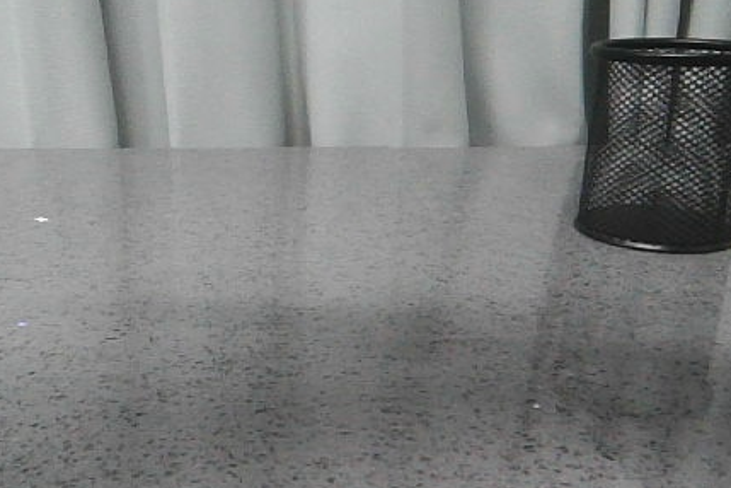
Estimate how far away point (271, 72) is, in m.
0.666
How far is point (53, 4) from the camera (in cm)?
62.8
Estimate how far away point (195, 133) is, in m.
0.671
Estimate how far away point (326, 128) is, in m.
0.675
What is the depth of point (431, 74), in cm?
64.5
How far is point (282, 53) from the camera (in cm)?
69.8
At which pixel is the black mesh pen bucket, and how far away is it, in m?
(673, 176), 0.409 m
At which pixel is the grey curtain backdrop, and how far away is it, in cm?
(26, 41), 64.0 cm
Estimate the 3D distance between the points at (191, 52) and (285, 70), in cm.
9.7
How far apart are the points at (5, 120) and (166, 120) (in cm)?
13.6
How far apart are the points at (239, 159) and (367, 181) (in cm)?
10.6
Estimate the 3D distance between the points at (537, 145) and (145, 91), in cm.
33.4
